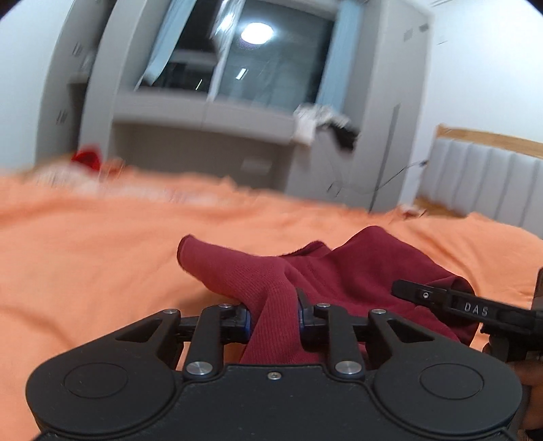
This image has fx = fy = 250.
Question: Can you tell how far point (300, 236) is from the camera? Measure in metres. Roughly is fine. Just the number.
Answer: 0.54

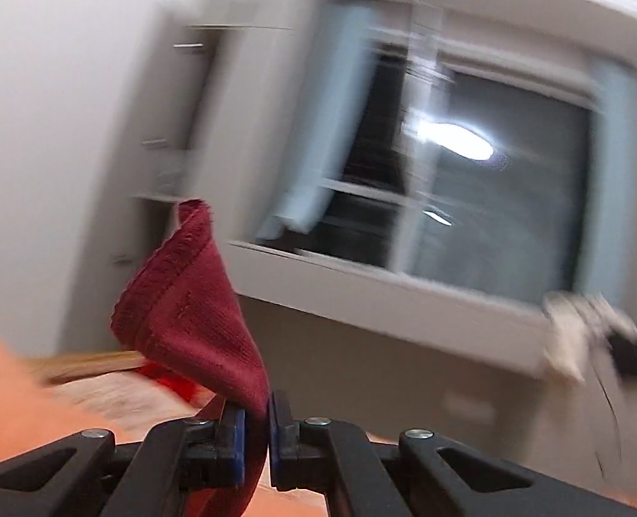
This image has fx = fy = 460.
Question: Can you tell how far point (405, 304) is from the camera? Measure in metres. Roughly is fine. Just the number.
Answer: 1.77

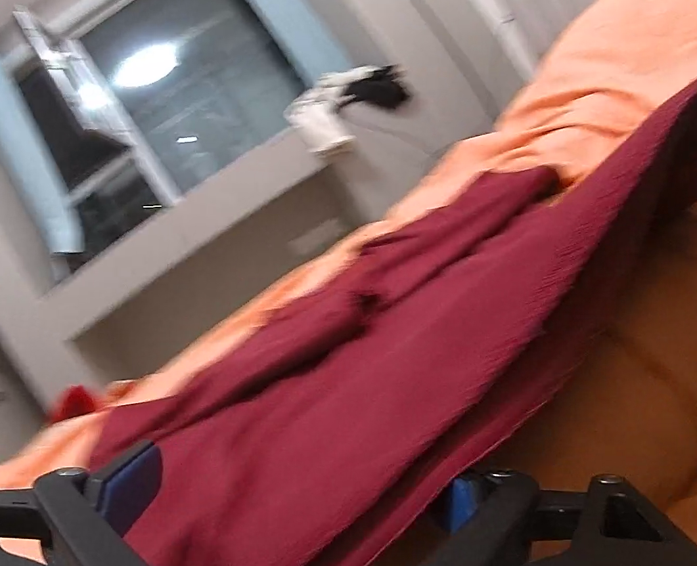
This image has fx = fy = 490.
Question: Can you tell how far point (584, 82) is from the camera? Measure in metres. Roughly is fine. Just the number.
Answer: 0.59

